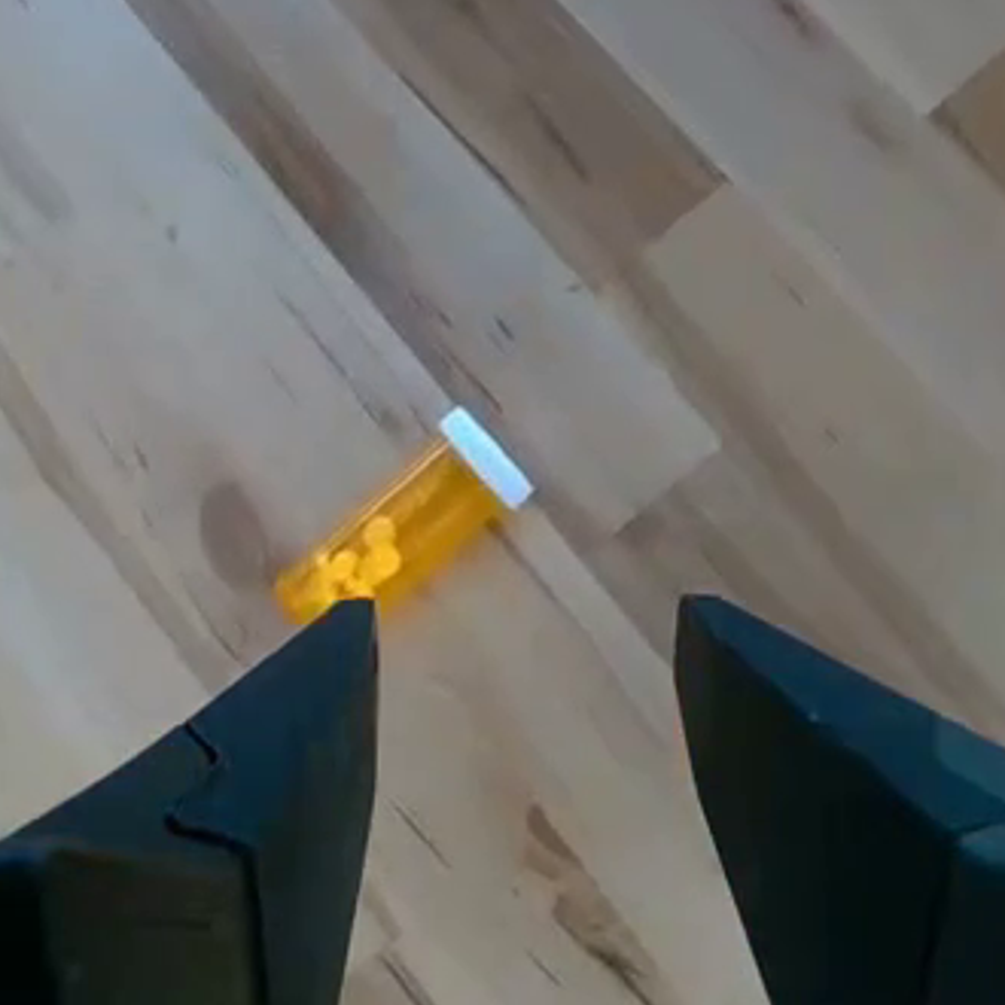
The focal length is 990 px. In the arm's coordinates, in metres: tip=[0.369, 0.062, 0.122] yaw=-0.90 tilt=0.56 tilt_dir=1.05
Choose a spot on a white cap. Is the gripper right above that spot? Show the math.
White cap: pixel (485, 461)
Where the gripper would land: (622, 628)
Offset right in the picture ≈ -0.029 m
Offset up in the picture ≈ 0.038 m
Picture right, in the arm's axes = (cos(yaw), sin(yaw)) = (cos(-0.90), sin(-0.90)) = (0.622, -0.783)
Picture up, in the arm's axes = (-sin(yaw), cos(yaw)) = (0.783, 0.622)
Move = offset right × picture right + offset up × picture up = -0.029 × (0.622, -0.783) + 0.038 × (0.783, 0.622) = (0.012, 0.046) m
New position = tip + move = (0.369, 0.062) + (0.012, 0.046) = (0.381, 0.108) m
Length of the move = √(0.012² + 0.046²) = 0.048 m
Lined up (within 0.02 m)? 0.048 ≥ 0.02, so no
